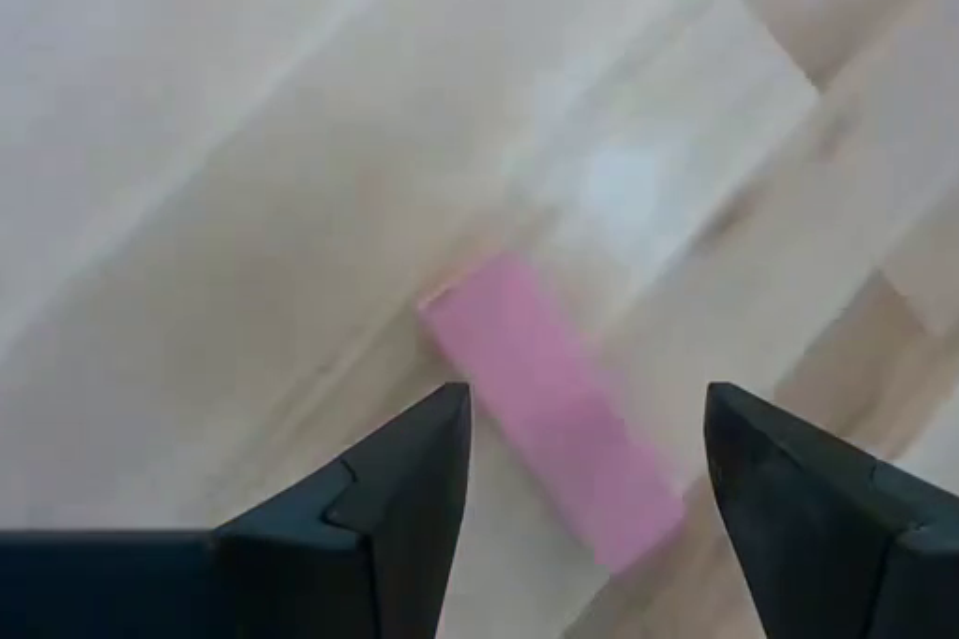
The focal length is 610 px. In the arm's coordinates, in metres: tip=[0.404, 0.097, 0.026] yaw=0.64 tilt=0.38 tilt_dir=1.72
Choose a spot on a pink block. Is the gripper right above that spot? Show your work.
Pink block: at (507, 340)
Where the gripper would land: (556, 387)
Gap right in the image ≈ -0.012 m
Gap up in the image ≈ 0.011 m
Image right, in the arm's axes = (cos(yaw), sin(yaw)) = (cos(0.64), sin(0.64)) = (0.802, 0.597)
Image up, in the arm's axes = (-sin(yaw), cos(yaw)) = (-0.597, 0.802)
Move = gap right * image right + gap up * image up = -0.012 * (0.802, 0.597) + 0.011 * (-0.597, 0.802) = (-0.016, 0.002) m
New position = tip + move = (0.404, 0.097) + (-0.016, 0.002) = (0.388, 0.099) m
Length of the move = sqrt((-0.016)^2 + 0.002^2) = 0.016 m
Lined up (within 0.02 m)? 0.016 < 0.02, so yes
